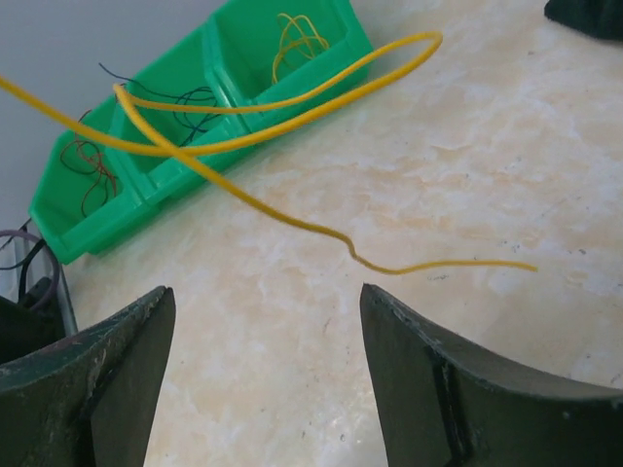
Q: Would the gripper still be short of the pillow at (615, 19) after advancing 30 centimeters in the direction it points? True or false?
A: false
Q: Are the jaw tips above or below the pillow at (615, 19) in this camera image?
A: below
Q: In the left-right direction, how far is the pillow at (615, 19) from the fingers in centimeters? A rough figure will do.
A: right 20 centimeters
